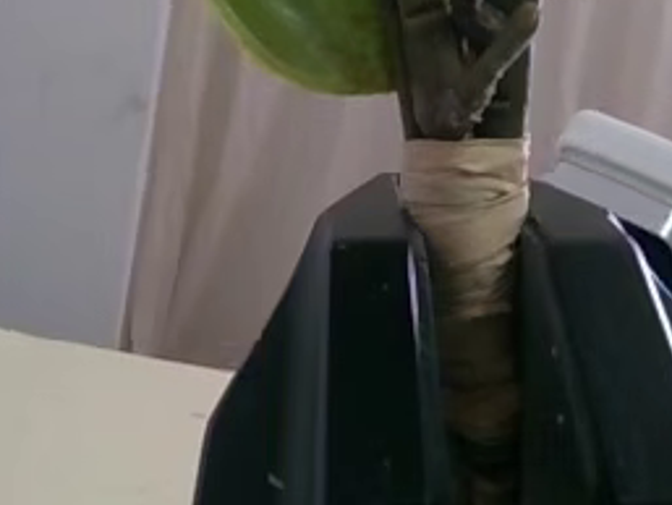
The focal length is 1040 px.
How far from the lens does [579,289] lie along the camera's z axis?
0.246 ft

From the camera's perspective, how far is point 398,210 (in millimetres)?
89

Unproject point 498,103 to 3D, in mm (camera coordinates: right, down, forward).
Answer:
(14, -13, 86)

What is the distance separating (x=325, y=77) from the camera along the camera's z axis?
89 millimetres

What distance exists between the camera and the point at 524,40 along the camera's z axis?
8.3cm

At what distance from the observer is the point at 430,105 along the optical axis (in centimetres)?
8.5

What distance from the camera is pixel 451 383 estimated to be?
0.279ft

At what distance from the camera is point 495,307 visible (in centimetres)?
8.5

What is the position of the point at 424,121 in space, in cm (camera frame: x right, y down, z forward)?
(0.8, -1.1, 8.6)

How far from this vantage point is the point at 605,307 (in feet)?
0.241

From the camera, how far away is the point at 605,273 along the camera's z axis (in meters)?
0.077
